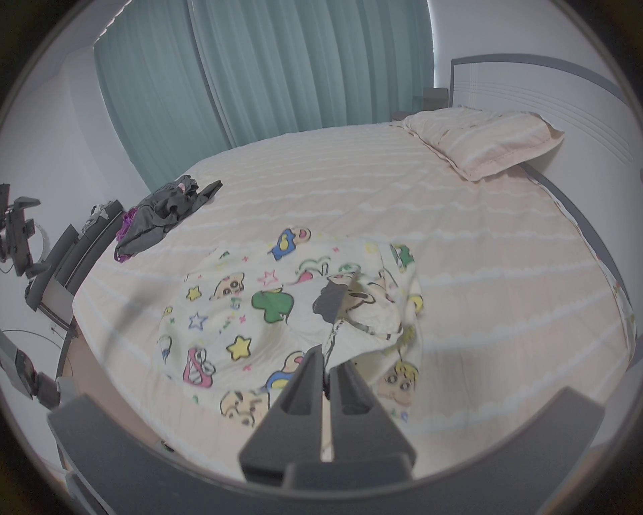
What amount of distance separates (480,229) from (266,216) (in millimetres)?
396

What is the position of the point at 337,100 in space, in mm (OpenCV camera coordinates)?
(120, -1199, 1042)

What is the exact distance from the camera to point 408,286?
15.0cm

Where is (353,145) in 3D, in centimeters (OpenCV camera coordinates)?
(12.4, -43.4, 59.1)

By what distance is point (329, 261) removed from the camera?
17.9cm

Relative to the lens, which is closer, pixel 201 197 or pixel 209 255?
pixel 209 255

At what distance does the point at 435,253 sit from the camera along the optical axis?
211 millimetres

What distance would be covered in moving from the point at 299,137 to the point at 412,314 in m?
1.065

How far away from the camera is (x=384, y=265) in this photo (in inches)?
6.71

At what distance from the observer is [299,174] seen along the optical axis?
457mm

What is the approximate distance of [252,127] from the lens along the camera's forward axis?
1.219 metres

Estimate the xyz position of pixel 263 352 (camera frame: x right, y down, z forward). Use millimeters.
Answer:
(-51, 84, 138)

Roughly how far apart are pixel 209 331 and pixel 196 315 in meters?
0.034

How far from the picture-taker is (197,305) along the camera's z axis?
0.180 meters

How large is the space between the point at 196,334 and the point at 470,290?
316mm

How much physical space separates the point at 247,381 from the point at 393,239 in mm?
243

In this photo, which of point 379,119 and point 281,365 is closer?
point 281,365

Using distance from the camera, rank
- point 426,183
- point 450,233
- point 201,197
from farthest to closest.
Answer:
point 201,197, point 426,183, point 450,233

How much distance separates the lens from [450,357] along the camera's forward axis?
0.131 m

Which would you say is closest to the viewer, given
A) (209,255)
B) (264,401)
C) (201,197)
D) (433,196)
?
(264,401)

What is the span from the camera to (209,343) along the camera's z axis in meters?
0.145

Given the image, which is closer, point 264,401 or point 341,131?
point 264,401

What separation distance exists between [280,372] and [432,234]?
26.3 cm
